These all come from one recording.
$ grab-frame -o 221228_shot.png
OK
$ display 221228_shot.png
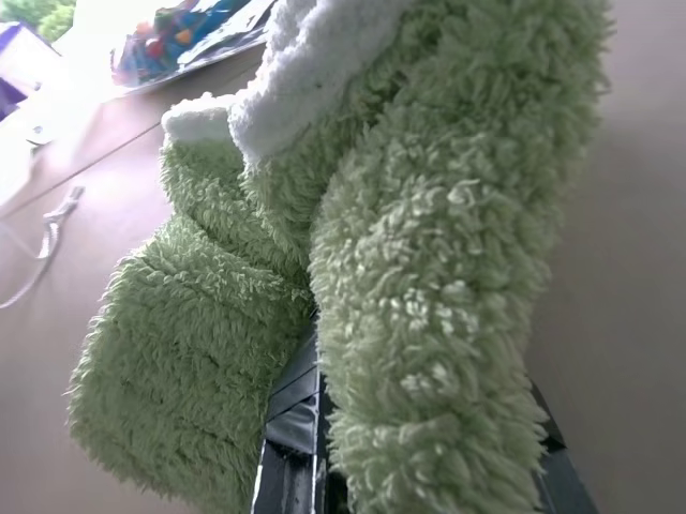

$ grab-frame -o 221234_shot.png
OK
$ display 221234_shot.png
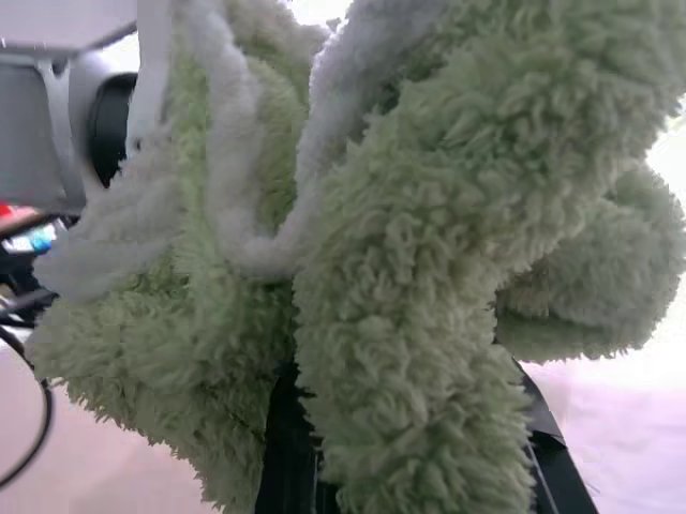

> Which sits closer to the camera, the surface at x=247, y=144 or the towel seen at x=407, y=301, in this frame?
the towel seen at x=407, y=301
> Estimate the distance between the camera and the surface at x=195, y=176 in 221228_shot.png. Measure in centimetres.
~11.1 centimeters
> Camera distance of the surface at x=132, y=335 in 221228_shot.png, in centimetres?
~8.8 centimeters
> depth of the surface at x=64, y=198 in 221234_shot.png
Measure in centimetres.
~14.3 centimeters
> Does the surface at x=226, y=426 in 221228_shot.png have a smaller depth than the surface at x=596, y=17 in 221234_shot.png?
no
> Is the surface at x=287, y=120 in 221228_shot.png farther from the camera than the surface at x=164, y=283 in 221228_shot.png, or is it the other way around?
the surface at x=164, y=283 in 221228_shot.png
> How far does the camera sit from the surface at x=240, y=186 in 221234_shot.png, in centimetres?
~7.4 centimeters
